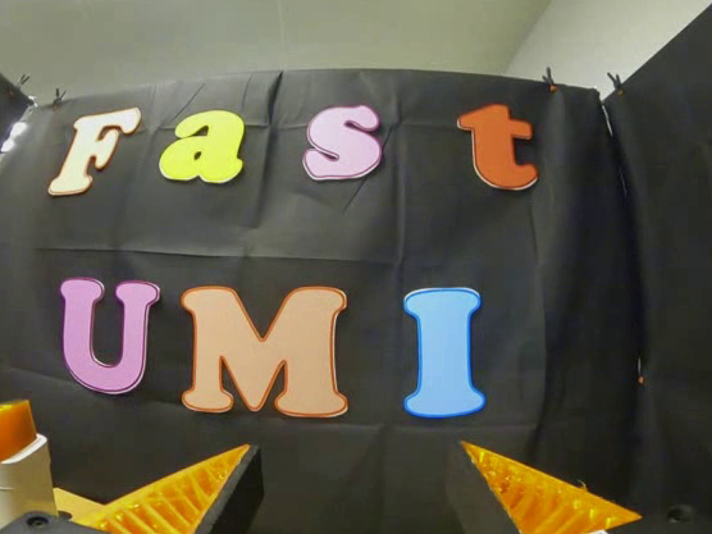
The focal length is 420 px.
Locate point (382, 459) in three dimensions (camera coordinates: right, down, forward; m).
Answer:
(0.051, 0.409, 0.720)

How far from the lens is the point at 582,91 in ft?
3.477

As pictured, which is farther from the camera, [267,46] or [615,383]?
[267,46]

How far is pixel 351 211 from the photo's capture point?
2.967ft

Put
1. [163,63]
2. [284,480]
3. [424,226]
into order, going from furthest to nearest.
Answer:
[163,63]
[424,226]
[284,480]

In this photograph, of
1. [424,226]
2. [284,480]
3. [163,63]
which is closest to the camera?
[284,480]

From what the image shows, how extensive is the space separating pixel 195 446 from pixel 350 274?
0.515 m

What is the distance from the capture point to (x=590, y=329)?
0.793 m

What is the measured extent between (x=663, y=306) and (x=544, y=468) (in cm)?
47.6

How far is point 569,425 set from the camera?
2.374 ft

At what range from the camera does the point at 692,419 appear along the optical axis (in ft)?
1.920

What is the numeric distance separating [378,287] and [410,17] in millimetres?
2055

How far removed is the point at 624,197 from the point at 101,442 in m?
1.436

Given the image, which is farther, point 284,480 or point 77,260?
point 77,260

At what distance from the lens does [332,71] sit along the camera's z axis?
1.093 metres

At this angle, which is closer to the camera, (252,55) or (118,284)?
(118,284)

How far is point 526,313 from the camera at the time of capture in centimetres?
80.6

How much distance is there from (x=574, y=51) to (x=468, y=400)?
1.720 m

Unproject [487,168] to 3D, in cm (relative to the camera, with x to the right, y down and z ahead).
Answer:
(30.8, -26.8, 93.9)

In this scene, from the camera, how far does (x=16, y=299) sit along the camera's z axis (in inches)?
33.43

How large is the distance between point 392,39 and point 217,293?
2164 millimetres

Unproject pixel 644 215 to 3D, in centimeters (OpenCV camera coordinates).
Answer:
(70.7, -15.8, 85.5)

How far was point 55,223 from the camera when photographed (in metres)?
0.934
